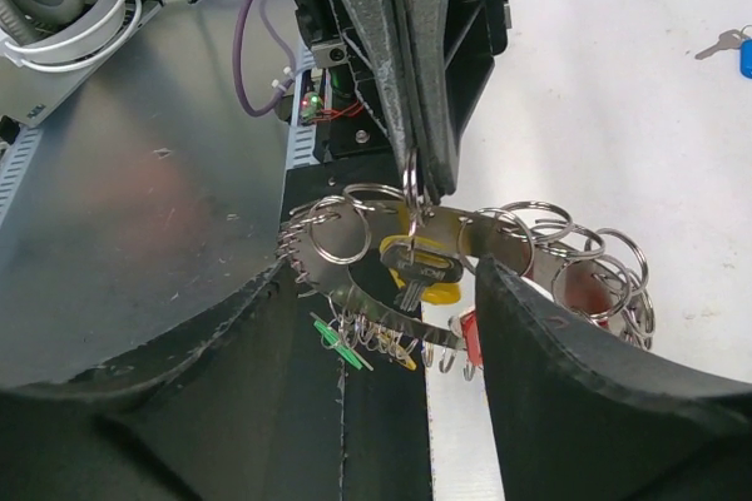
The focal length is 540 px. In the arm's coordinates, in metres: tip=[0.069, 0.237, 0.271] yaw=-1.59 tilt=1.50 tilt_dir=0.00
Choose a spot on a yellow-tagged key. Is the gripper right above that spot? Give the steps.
Yellow-tagged key: pixel (420, 272)
Going straight down, the gripper lands at: (477, 453)
Gap right in the image: about 0.008 m (measured parallel to the ground, though from here the point appears left of the landing spot)
Gap up in the image: about 0.006 m
Image right, in the arm's axes = (cos(yaw), sin(yaw)) = (cos(-1.59), sin(-1.59)) = (-0.019, -1.000)
Image up, in the arm's axes = (-sin(yaw), cos(yaw)) = (1.000, -0.019)
Move = gap right * image right + gap up * image up = 0.008 * (-0.019, -1.000) + 0.006 * (1.000, -0.019) = (0.006, -0.008) m
New position = tip + move = (0.069, 0.237) + (0.006, -0.008) = (0.075, 0.229) m
Distance to move = sqrt(0.006^2 + (-0.008)^2) = 0.010 m
Lined up (within 0.02 m)? 0.010 < 0.02, so yes
